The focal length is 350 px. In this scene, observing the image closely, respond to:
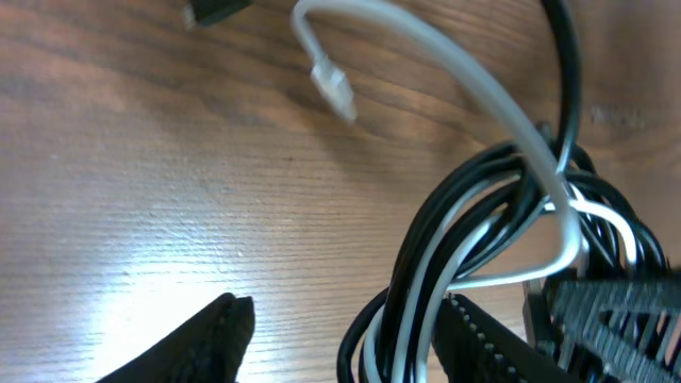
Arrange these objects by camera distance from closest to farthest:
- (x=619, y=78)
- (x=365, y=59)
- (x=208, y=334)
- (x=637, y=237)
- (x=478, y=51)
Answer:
1. (x=208, y=334)
2. (x=637, y=237)
3. (x=365, y=59)
4. (x=478, y=51)
5. (x=619, y=78)

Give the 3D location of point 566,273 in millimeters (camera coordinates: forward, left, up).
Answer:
(128, -84, -31)

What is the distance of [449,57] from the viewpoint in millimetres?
225

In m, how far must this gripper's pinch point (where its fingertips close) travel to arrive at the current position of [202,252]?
0.121

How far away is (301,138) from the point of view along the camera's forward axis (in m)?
0.201

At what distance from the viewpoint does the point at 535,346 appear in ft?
0.415

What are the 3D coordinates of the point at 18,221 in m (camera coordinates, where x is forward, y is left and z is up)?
(0.155, 0.147, -0.014)

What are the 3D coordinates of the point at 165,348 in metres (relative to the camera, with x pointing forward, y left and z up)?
(0.064, 0.033, -0.029)

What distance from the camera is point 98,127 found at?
16.1 cm

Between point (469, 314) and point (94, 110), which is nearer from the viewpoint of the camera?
point (469, 314)

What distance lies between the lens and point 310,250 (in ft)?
0.704

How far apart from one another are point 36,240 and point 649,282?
24.7 cm

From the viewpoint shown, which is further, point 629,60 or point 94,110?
point 629,60

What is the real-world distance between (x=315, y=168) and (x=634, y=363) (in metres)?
0.163

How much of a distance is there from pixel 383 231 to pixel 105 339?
0.168 m

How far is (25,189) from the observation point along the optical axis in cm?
15.4

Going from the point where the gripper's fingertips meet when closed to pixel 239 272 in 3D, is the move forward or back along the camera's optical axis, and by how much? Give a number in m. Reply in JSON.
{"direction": "forward", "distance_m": 0.104}

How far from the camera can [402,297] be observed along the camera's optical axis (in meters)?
0.094

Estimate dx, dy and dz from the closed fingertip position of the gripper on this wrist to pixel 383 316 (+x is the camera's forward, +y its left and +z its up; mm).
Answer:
(1, -12, -1)

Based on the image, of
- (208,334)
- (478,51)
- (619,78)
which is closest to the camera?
(208,334)

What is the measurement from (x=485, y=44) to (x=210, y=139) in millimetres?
197

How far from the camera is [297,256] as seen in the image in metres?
0.212

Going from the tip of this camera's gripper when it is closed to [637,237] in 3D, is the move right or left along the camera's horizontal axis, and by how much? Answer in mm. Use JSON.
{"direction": "right", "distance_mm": 103}

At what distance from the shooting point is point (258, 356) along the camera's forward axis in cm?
21.3

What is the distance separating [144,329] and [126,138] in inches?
3.98

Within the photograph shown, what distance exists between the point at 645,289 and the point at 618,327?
15 mm

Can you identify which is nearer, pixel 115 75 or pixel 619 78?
pixel 115 75
